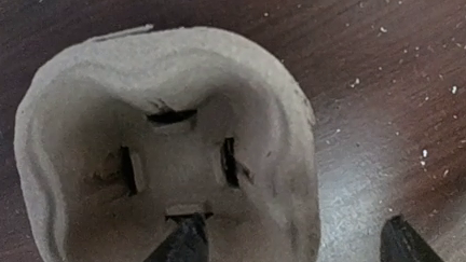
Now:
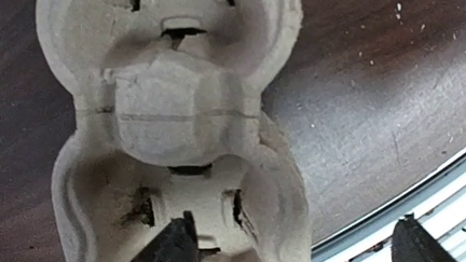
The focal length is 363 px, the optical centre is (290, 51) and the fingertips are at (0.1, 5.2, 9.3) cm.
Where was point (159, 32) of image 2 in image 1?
[162, 218]
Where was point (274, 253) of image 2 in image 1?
out of view
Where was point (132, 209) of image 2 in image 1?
out of view
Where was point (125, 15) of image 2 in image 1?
[124, 203]
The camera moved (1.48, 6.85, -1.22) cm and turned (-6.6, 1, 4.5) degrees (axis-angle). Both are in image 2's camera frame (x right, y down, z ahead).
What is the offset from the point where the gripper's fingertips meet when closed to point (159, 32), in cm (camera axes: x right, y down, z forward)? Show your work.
Match in image 1: (162, 218)
Lens distortion: too large to triangulate
Estimated depth ≈ 16.1 cm
Right of the camera ≈ -6.1 cm
Down from the camera ≈ -0.8 cm
From the fingertips = (right, down, depth) − fingertips = (-6.1, -0.8, 16.1) − (0.1, 5.2, 9.3) = (-6.2, -6.0, 6.8) cm
Between the fingers? no
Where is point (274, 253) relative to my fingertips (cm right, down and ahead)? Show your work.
Match in image 1: out of view, so can't triangulate
Estimated depth ≈ 12.2 cm
Right of the camera ≈ -0.6 cm
Down from the camera ≈ 7.6 cm
From the fingertips = (right, down, depth) − fingertips = (-0.6, 7.6, 12.2) − (0.1, 5.2, 9.3) = (-0.7, 2.4, 2.9) cm
Between the fingers? no
